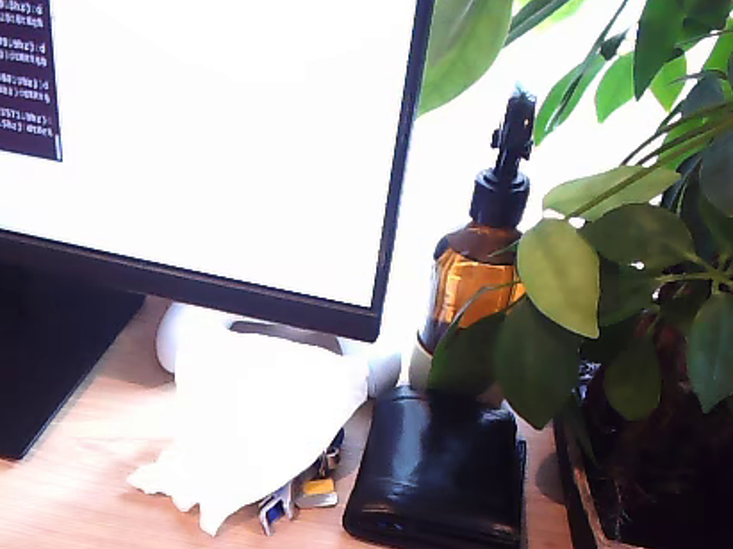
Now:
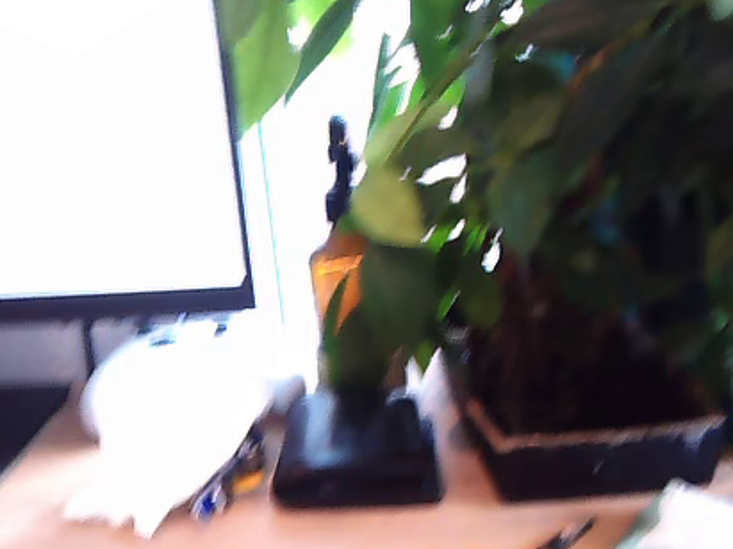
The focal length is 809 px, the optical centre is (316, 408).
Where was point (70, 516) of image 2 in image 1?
[135, 484]
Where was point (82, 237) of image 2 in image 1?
[200, 214]
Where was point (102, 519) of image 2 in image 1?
[167, 498]
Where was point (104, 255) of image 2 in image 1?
[220, 238]
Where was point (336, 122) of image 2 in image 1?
[521, 100]
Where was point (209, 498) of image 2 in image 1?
[280, 503]
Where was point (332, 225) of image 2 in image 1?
[476, 214]
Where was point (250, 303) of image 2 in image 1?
[374, 332]
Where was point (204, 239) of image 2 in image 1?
[337, 250]
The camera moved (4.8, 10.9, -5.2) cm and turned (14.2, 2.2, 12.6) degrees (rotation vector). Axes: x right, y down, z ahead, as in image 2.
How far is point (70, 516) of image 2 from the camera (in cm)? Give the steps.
Match in image 1: (135, 484)
Lens distortion: small
Corrected for the turn = (135, 484) rotated by (-14.2, -2.2, -12.6) degrees = (135, 741)
Disparity in y = 741 - 516 = 225 px
Pixels from centre = 741 - 408 = 333 px
Depth = (focal length * move down - pixels from centre * move ahead) / disparity = (809 * 10.9 - 333 * (-5.2)) / 225 = (8818.1 - (-1731.6)) / 225 = 10549.7 / 225 = 46.9 cm
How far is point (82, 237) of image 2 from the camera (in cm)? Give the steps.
Match in image 1: (200, 214)
Lens distortion: small
Corrected for the turn = (200, 214) rotated by (-14.2, -2.2, -12.6) degrees = (154, 449)
Disparity in y = 449 - 237 = 212 px
Pixels from centre = 449 - 408 = 41 px
Depth = (focal length * move down - pixels from centre * move ahead) / disparity = (809 * 10.9 - 41 * (-5.2)) / 212 = (8818.1 - (-213.2)) / 212 = 9031.3 / 212 = 42.6 cm
